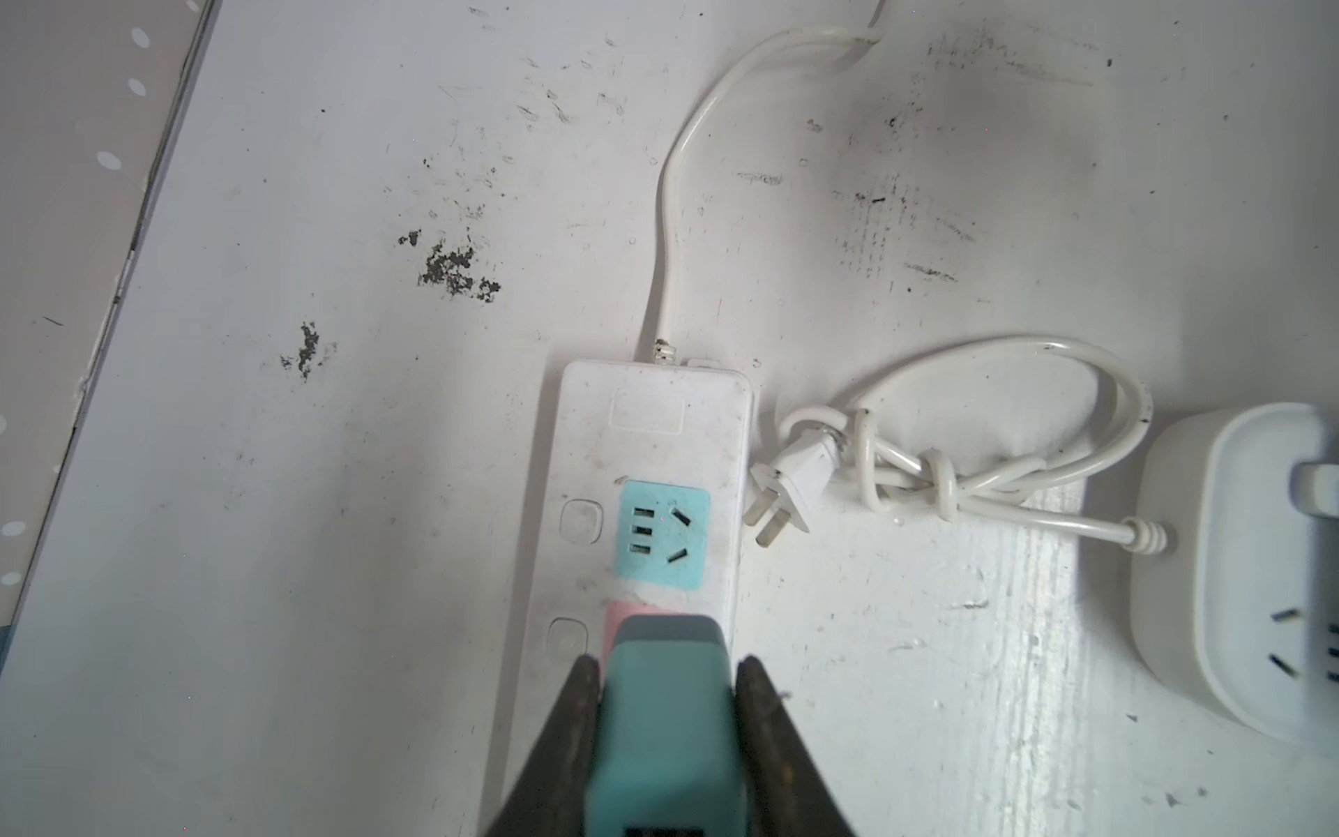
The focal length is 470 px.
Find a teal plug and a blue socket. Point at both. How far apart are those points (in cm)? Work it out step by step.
Teal plug: pixel (663, 731), depth ≈ 7.8 cm
Blue socket: pixel (663, 532), depth ≈ 17.6 cm
Gap across the image ≈ 0.6 cm
Depth gap = 17.6 - 7.8 = 9.8 cm
Distance = √(gap across the image² + depth gap²) = √(0.6² + 9.8²) = 9.8 cm
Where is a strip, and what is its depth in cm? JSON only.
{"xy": [646, 448], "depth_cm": 18.2}
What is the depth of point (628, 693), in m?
0.085
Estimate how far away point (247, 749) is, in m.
0.226
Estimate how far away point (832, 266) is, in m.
0.210
